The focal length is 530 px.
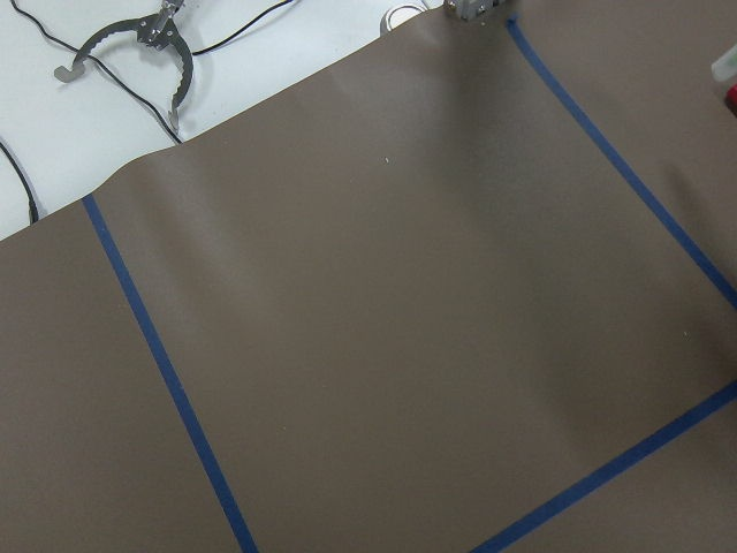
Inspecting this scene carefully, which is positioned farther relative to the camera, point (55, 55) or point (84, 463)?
point (55, 55)

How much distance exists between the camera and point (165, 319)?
42.7 centimetres

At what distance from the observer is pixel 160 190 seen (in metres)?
0.458

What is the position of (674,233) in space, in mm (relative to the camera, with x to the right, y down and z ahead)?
(241, -36, 421)

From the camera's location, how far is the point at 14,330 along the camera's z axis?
1.418 ft

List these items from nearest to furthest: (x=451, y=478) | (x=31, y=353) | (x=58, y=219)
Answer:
1. (x=451, y=478)
2. (x=31, y=353)
3. (x=58, y=219)

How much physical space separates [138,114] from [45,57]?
6.00 inches

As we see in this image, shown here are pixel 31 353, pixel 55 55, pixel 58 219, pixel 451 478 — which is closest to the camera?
pixel 451 478

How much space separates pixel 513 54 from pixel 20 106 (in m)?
0.553

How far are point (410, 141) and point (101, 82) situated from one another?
399mm

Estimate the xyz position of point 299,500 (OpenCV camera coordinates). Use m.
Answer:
(-0.049, 0.159, 0.383)

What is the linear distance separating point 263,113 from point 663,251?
0.353 meters

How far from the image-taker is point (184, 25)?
63.9 cm

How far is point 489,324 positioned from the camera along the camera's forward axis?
411 mm

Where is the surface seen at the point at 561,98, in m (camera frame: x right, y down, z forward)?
(0.166, -0.156, 0.461)

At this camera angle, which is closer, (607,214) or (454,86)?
(607,214)

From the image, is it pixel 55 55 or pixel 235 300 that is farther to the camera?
pixel 55 55

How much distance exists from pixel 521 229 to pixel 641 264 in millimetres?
96

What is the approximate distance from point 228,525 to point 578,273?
32.2 centimetres

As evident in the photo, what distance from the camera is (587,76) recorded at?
18.36 inches

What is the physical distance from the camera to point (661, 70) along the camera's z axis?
1.522 ft

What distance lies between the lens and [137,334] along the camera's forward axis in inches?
16.74

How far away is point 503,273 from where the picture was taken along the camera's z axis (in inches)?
16.58
